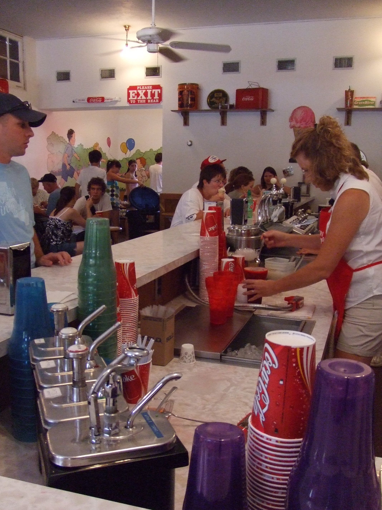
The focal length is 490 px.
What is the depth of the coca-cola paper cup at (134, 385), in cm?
128.3
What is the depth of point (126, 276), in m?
1.59
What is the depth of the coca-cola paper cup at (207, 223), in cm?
248.4
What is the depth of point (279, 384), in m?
0.70
